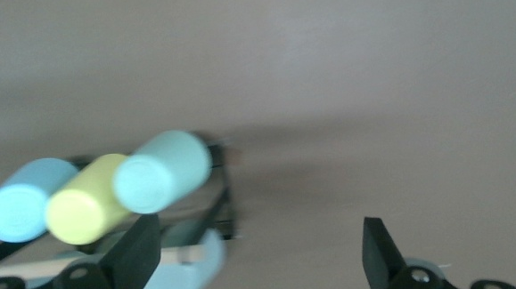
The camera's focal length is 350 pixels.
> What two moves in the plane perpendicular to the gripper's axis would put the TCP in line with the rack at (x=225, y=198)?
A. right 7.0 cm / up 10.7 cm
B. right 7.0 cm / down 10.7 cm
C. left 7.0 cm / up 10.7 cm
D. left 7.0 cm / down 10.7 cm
D. left 7.0 cm / down 10.7 cm
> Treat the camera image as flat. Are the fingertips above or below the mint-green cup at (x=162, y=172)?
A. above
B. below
B. below
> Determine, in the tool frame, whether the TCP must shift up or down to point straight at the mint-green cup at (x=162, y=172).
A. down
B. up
A. down
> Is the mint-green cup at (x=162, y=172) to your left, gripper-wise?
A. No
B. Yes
B. Yes
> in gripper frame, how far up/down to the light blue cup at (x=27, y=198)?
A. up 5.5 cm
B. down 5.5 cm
B. down 5.5 cm
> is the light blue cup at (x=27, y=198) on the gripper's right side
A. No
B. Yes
A. No
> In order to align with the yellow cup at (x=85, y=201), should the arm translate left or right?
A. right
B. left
B. left
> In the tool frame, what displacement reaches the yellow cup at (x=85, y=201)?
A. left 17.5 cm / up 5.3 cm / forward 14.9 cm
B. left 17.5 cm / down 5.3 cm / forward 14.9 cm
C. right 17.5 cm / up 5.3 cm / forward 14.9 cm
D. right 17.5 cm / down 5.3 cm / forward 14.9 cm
B. left 17.5 cm / down 5.3 cm / forward 14.9 cm
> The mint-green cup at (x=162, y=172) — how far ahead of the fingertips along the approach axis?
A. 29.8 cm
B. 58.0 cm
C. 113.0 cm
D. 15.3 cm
D. 15.3 cm
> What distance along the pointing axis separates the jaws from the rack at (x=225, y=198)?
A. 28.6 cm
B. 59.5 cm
A. 28.6 cm
